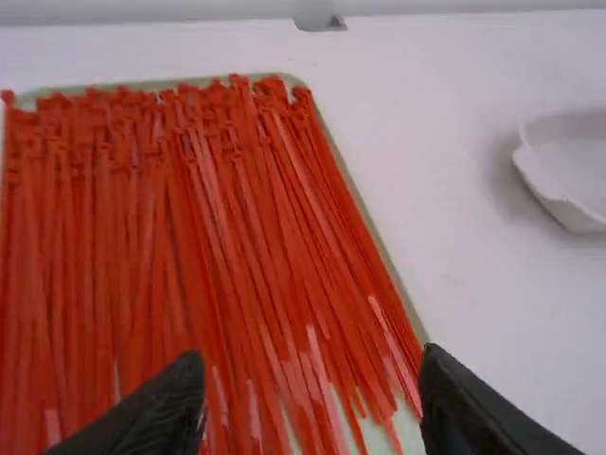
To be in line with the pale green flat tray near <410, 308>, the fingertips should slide seven centimetres right.
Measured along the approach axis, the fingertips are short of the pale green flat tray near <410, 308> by fourteen centimetres.
